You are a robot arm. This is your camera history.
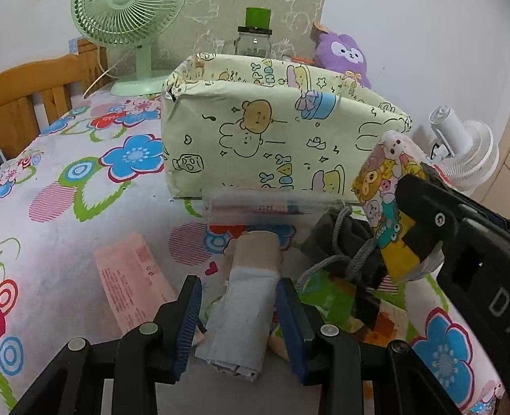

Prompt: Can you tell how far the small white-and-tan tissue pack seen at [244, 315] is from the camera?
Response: 11.6 cm

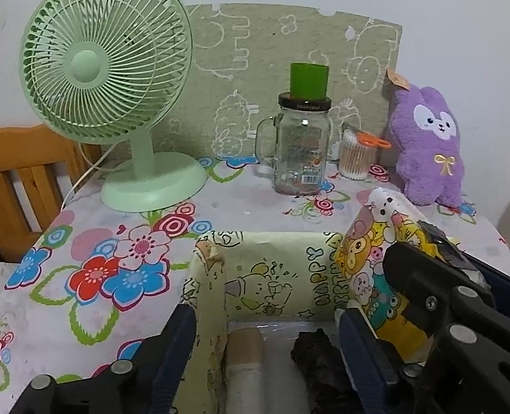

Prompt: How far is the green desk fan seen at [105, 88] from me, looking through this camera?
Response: 26.1 cm

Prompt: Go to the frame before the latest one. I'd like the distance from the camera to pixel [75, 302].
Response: 11.6 cm

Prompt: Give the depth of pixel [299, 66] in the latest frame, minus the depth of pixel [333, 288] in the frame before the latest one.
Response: 21.9 cm

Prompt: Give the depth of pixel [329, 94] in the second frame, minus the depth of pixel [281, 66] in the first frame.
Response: 22.3 cm

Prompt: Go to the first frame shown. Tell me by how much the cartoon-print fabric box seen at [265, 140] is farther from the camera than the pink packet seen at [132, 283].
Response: 3.9 cm

